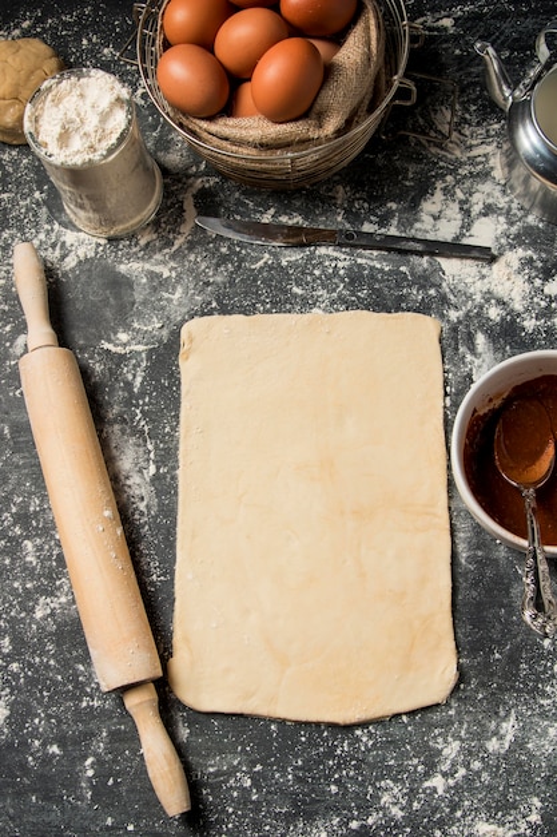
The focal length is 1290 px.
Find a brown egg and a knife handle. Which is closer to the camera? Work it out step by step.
Brown egg: pixel (287, 79), depth ≈ 83.2 cm
Knife handle: pixel (413, 245), depth ≈ 92.4 cm
Depths: 83.2 < 92.4
Closer to the camera: brown egg
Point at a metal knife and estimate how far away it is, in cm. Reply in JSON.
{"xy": [337, 240], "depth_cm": 92.8}
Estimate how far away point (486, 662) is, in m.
0.868
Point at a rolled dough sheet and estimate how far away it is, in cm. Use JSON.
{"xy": [313, 516], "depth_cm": 87.7}
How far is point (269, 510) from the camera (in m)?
0.879
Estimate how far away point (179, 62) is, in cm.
85.3
